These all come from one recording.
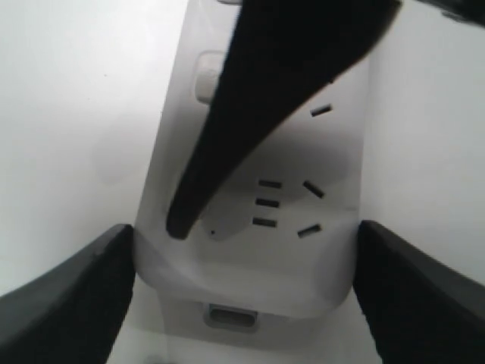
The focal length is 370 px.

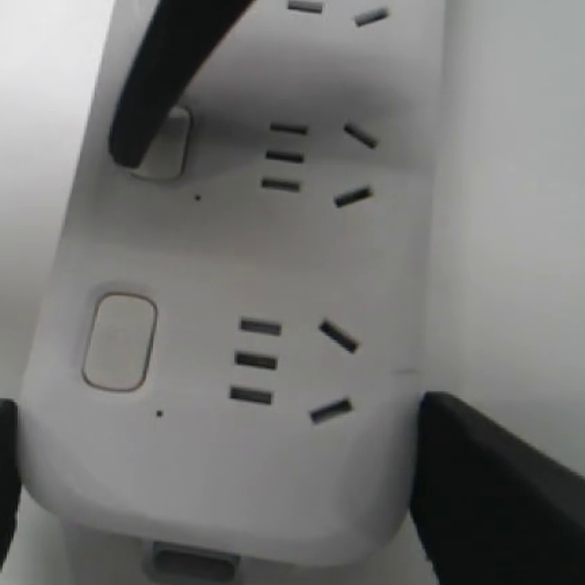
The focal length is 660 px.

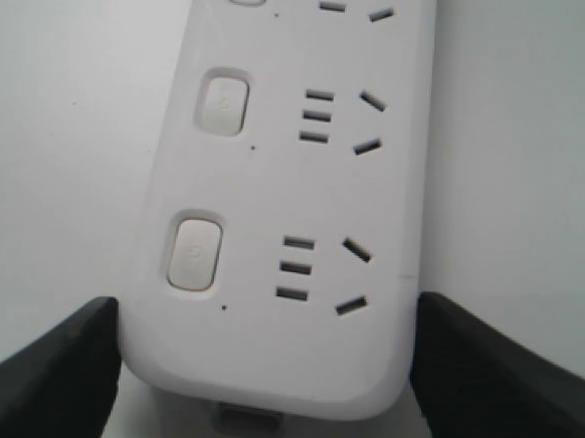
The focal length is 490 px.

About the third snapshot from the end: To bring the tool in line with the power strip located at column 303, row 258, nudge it right.
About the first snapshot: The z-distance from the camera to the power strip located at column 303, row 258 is 11 centimeters.
